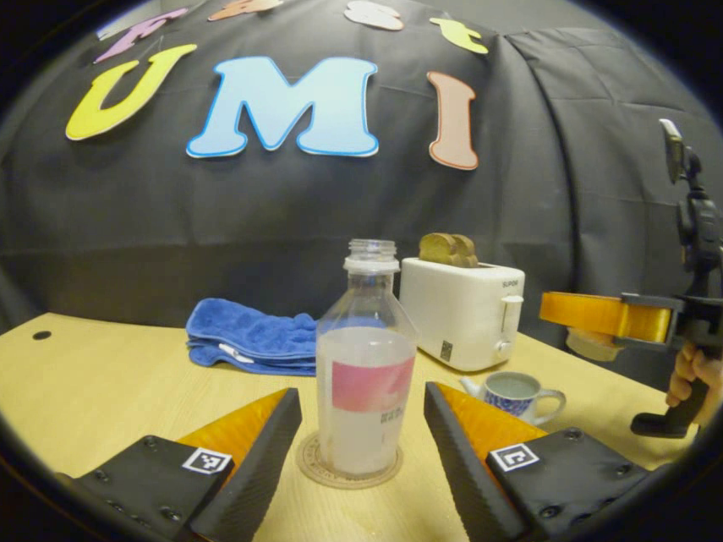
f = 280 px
Depth check: which is nearer the camera, pixel <484, 279> or pixel <221, 211>? pixel <484, 279>
Depth check: which is nearer the camera, pixel <238, 180> or pixel <544, 239>? pixel <238, 180>
Can you tell how far pixel <376, 182> is from the camera? (Unit: millimetres) 520
I need the actual distance from pixel <544, 239> to pixel <484, 279>, not the on-screen one. (Unit: millimetres) 425
Quick one: depth of pixel <383, 210>? (Unit: millimetres) 531
I'm wondering how far pixel <273, 90> is from pixel <238, 180>. (Unit: millimetres) 255
Estimate depth: pixel <273, 90>. (Unit: millimetres) 448
